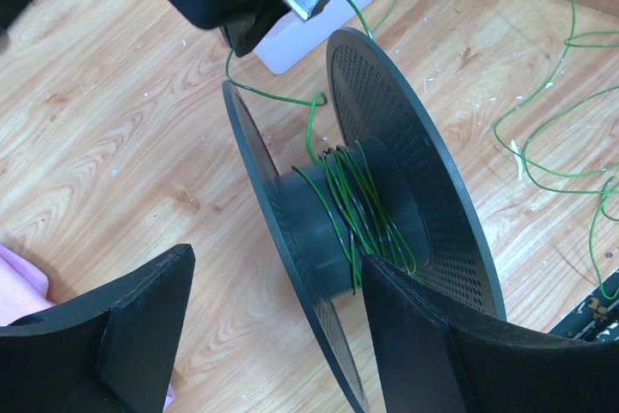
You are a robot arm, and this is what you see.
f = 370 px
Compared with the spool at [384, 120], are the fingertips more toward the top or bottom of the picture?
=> Bottom.
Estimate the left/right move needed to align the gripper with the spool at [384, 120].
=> 0.048 metres to the right.
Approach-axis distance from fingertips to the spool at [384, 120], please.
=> Approximately 0.060 metres.
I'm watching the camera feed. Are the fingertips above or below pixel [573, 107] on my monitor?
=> Below.
